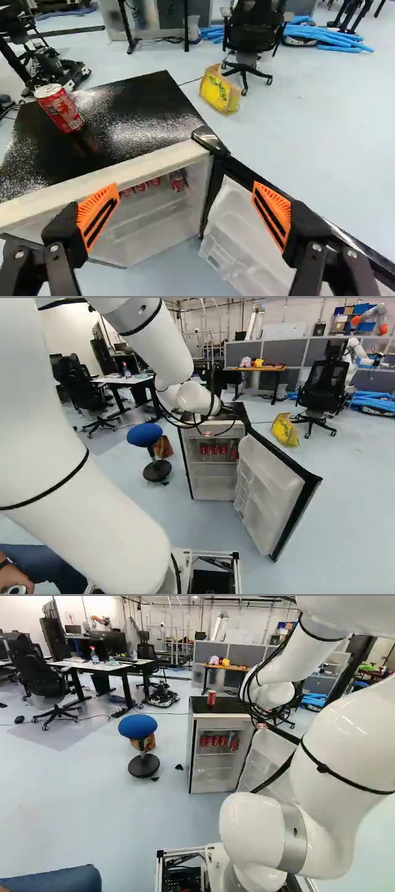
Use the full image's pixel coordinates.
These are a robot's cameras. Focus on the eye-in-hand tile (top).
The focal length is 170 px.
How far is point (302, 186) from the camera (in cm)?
115.9
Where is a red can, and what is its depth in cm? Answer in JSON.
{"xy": [62, 109], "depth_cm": 36.8}
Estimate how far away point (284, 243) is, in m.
0.122
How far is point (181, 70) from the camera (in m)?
2.216
